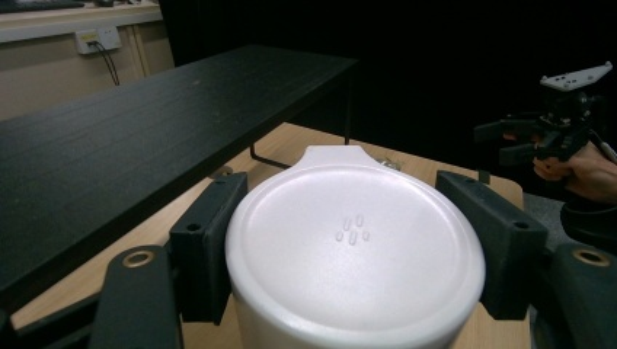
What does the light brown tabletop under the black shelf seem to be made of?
Wood or wood-effect board.

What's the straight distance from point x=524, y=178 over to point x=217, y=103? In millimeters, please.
1452 mm.

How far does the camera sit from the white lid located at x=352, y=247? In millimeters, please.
72 mm.

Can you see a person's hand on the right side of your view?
Yes, partly in view.

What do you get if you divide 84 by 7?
Dividing 84 by 7 gives 12.

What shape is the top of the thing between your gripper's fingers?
It is round, with a small tab sticking out on the far side.

